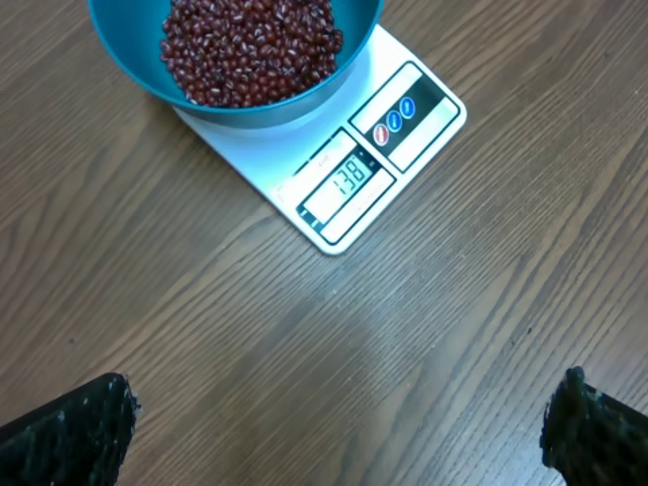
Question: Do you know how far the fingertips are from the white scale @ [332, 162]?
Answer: around 23.6cm

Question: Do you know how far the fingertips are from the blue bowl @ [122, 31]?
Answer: around 26.2cm

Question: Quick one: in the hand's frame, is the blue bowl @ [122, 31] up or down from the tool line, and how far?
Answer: up 7.2cm

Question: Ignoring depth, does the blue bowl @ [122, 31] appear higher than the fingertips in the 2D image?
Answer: yes

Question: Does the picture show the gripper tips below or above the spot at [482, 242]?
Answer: below

